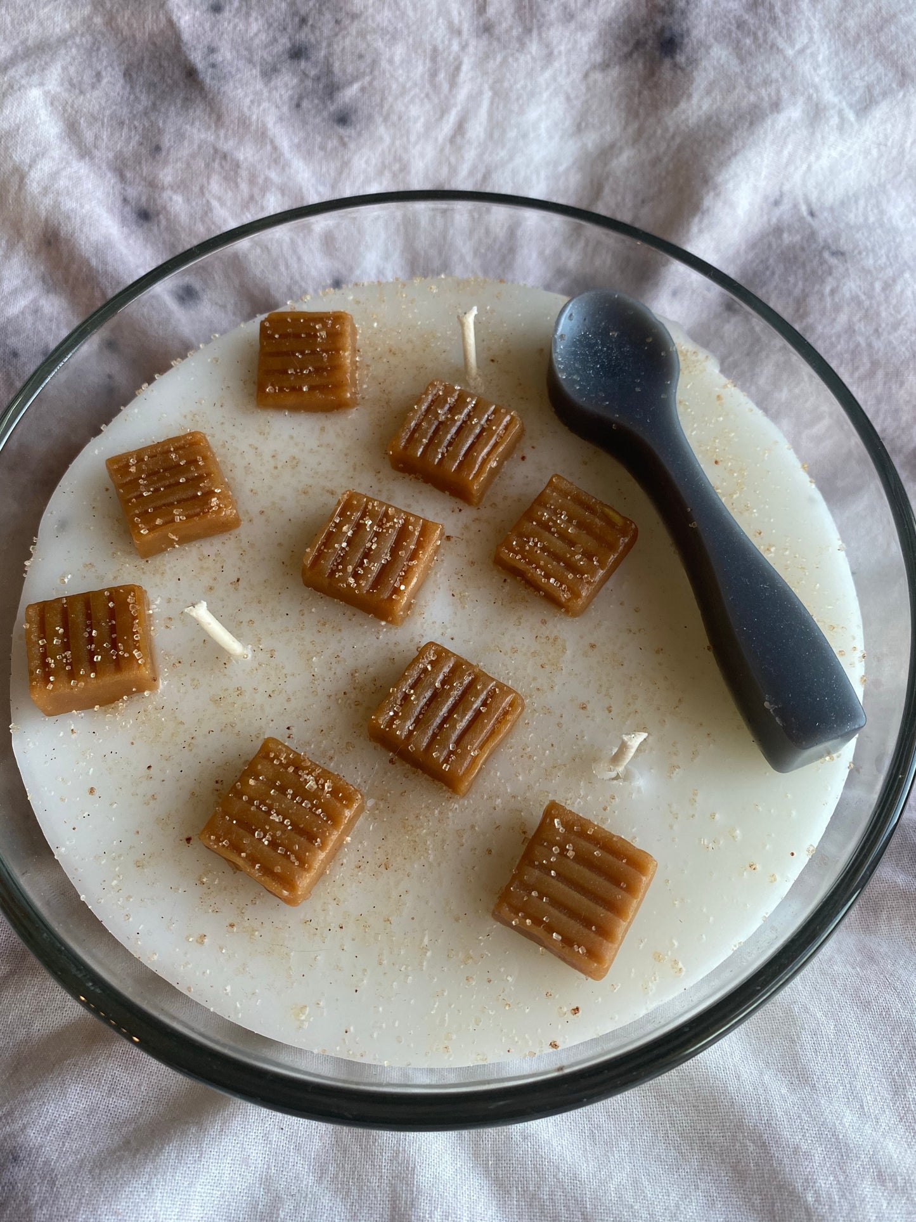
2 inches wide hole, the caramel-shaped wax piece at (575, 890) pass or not yes
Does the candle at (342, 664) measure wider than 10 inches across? no
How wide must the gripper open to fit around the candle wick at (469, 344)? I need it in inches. About 0.1 inches across.
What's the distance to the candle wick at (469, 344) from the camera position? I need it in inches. Estimated at 11.3 inches.
